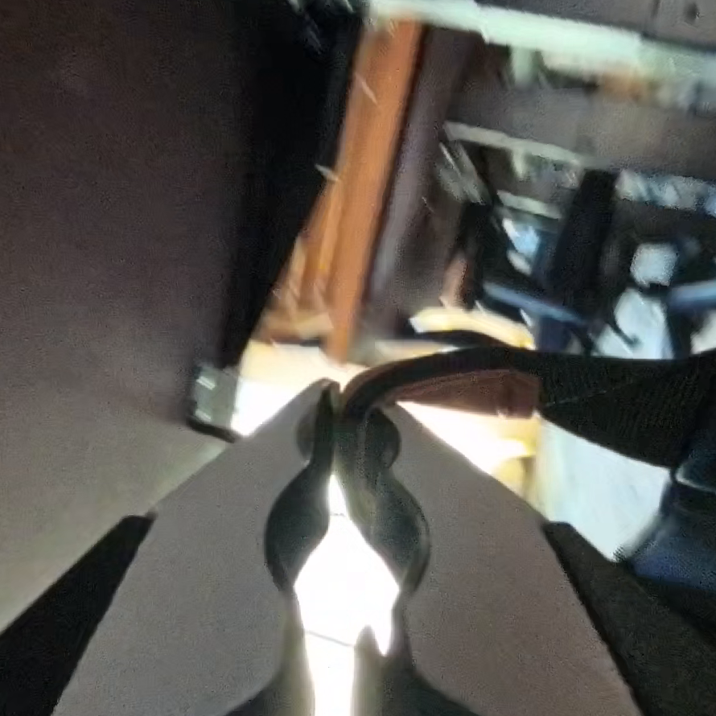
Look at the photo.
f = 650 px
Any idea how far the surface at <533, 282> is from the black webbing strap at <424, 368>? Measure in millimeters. The distance is about 1196 mm.
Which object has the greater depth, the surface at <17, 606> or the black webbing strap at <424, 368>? Looks like the surface at <17, 606>.
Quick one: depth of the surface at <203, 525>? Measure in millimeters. It's about 90 mm away.
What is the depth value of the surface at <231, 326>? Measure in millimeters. Close to 524 mm.
